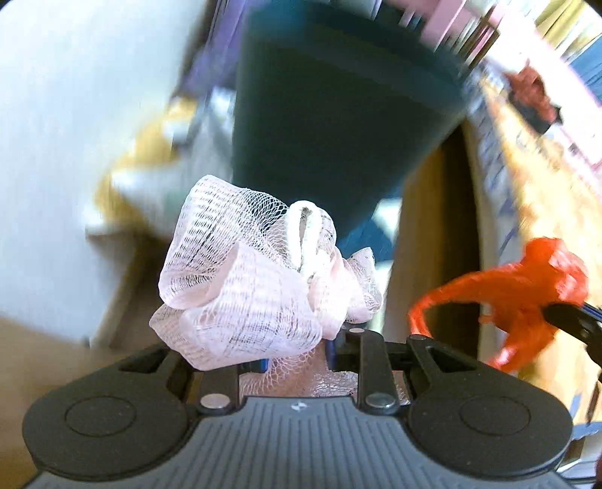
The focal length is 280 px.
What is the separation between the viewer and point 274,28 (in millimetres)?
154

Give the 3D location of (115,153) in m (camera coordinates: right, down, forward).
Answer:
(-0.315, -0.168, 0.396)

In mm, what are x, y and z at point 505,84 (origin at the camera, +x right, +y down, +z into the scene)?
(1189, -945, 1065)

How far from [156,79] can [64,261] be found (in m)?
0.364

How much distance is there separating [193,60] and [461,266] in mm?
1095

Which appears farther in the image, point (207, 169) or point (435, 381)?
point (207, 169)

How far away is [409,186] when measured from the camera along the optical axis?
1.058 metres

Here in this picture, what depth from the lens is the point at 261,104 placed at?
0.720ft

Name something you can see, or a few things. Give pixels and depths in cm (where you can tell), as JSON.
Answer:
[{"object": "tall dark teal trash bin", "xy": [339, 113], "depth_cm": 20.6}, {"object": "orange bag", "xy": [527, 297]}, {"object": "crumpled pale pink mesh net", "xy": [248, 286]}]

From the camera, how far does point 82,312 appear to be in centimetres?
45.6

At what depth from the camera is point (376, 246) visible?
1.448ft

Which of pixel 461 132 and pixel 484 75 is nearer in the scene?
pixel 484 75

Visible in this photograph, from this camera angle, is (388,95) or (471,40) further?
(471,40)

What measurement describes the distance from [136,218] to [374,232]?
0.396m

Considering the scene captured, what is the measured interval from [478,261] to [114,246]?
1248mm

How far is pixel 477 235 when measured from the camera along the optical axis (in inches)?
41.84

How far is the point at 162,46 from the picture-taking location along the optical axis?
1.175 ft

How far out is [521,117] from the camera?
1019 mm
